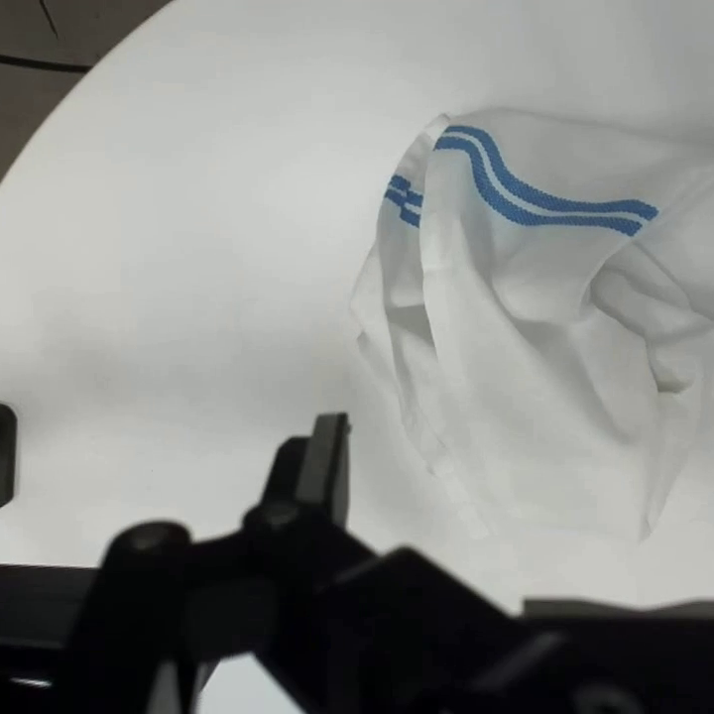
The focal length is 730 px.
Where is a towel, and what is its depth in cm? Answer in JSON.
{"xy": [549, 360], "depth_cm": 38.6}
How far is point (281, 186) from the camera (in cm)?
43.6
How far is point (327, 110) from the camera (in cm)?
42.2
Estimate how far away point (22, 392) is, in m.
0.497
